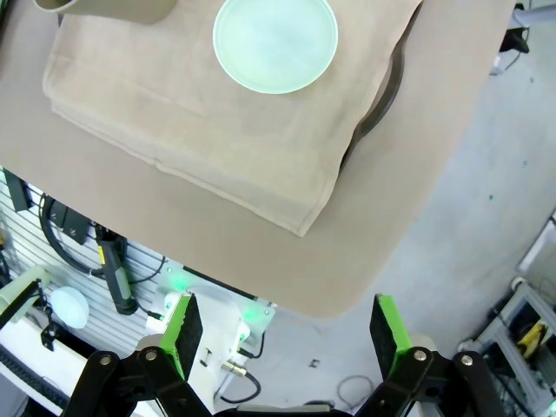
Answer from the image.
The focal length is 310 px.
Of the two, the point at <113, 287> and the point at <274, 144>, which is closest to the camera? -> the point at <274, 144>
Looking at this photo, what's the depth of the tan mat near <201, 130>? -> ~13.3 inches
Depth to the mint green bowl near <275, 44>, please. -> ~10.3 inches
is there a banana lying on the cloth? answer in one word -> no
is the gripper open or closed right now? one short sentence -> the gripper is open, with its two fingers spread apart.
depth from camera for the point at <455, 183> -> ~49.3 inches
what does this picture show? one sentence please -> a robot gripper's view of a beige table with a cloth and a pale mint green dish on it, with cables and equipment around and below the table.
